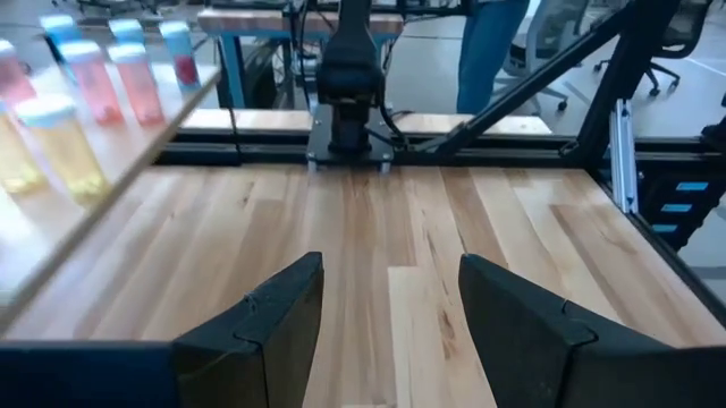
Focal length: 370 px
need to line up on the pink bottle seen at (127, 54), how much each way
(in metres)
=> 0.20 m to the left, 0.07 m up
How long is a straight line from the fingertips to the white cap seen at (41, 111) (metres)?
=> approx. 0.22 m
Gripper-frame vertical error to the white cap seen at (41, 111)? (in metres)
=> 0.04 m up
